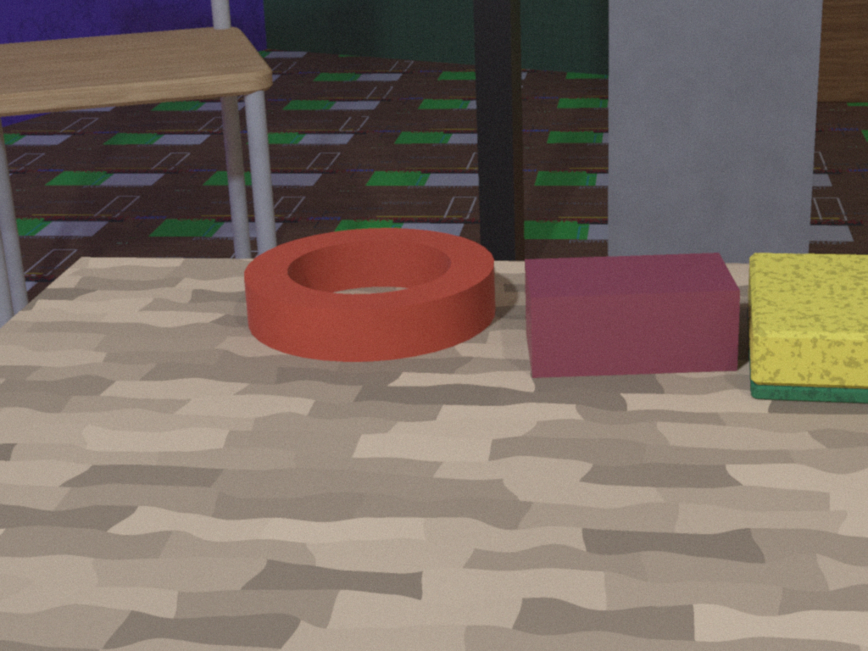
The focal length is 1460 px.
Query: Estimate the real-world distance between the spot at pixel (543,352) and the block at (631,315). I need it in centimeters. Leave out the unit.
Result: 3.9
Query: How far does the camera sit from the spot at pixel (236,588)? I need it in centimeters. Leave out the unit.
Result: 45.9
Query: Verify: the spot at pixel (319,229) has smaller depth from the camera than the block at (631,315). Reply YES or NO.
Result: NO.
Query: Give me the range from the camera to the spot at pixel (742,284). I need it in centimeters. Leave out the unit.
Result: 70.1
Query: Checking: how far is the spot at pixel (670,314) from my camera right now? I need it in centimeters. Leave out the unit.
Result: 59.4
